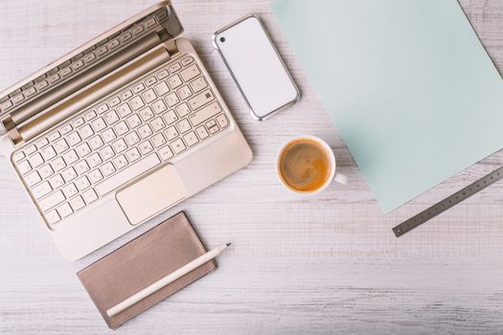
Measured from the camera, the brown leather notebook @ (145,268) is 0.873m away.
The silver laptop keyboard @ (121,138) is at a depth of 0.867m.
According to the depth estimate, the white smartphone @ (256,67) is 0.878m from the camera.
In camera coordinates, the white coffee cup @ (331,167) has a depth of 0.834m.
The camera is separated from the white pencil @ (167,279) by 0.858m.
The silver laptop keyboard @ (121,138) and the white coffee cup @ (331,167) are 0.256m apart.
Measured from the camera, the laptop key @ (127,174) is 0.867m away.
